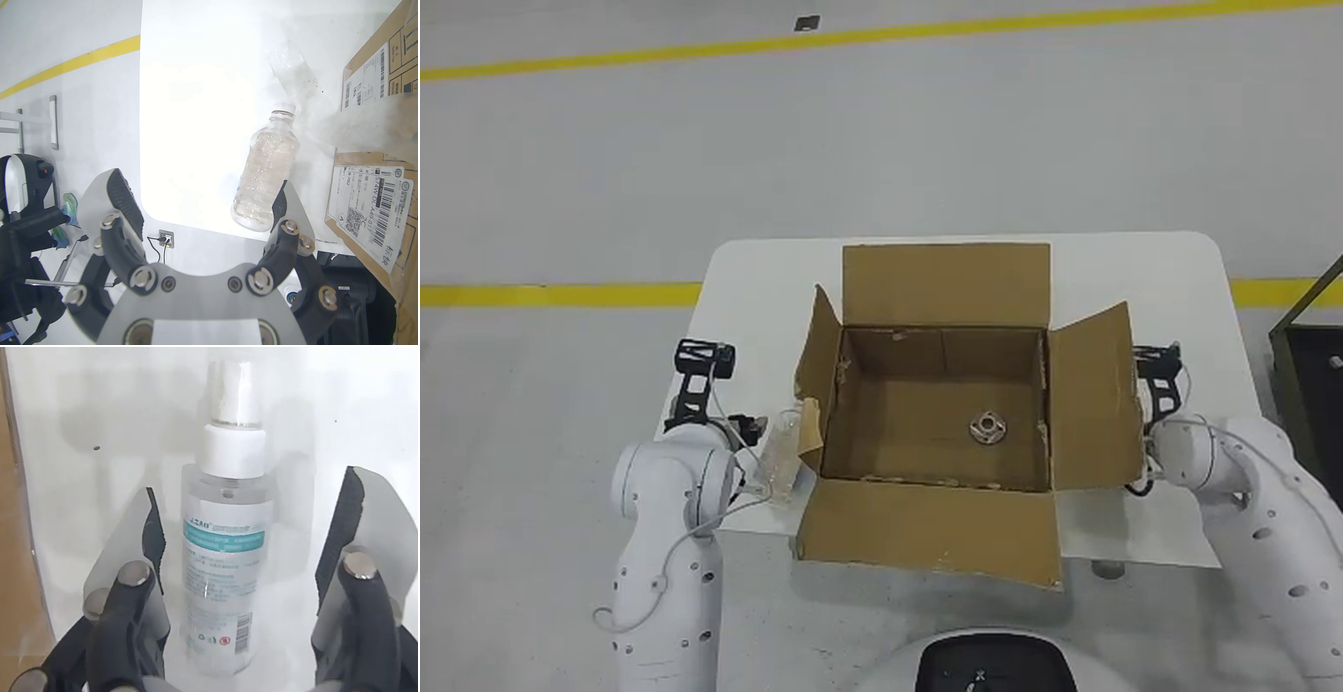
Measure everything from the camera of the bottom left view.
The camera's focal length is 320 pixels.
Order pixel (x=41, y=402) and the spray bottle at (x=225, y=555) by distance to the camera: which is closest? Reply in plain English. The spray bottle at (x=225, y=555), I think.
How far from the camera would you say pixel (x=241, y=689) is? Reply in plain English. 0.207 m, roughly.
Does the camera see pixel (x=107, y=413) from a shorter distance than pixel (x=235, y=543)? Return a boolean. False
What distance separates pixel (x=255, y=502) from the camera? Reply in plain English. Close to 0.120 m.
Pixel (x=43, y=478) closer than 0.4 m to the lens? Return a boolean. True
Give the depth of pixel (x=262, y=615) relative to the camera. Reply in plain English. It's roughly 0.183 m from the lens.
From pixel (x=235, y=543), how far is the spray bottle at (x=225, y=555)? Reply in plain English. roughly 0.006 m
